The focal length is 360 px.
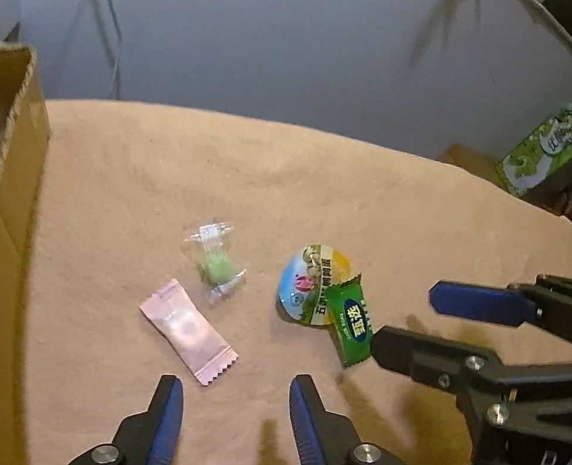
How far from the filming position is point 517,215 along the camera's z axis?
325mm

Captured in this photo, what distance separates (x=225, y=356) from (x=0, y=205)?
11.5cm

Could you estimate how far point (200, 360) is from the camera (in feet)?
0.49

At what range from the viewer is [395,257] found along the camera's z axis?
22.5 centimetres

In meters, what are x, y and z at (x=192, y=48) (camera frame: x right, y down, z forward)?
(-0.147, -0.325, 0.556)

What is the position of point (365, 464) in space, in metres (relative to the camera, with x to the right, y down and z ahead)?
(0.020, 0.051, 0.068)

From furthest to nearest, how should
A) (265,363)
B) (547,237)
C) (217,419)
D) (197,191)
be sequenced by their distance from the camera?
(547,237)
(197,191)
(265,363)
(217,419)

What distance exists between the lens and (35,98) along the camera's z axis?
0.14 m

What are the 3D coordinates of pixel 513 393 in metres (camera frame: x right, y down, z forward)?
(0.072, 0.045, 0.087)

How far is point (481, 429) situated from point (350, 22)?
0.63m

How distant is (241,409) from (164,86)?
0.62m

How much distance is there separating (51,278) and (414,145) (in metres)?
0.84

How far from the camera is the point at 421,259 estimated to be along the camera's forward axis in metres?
0.23

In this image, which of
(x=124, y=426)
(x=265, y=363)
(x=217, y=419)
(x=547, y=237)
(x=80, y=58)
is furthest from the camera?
(x=80, y=58)

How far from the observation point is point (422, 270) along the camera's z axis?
0.23 metres

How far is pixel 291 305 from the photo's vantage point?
0.562 feet

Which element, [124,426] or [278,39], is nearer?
[124,426]

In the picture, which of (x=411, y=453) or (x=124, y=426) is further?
(x=411, y=453)

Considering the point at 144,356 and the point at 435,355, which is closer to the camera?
the point at 435,355

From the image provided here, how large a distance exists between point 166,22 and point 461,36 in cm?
52.1

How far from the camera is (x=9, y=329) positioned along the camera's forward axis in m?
0.11

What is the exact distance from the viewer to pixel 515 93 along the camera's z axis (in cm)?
66.2

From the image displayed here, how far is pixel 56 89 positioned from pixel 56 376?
652 millimetres
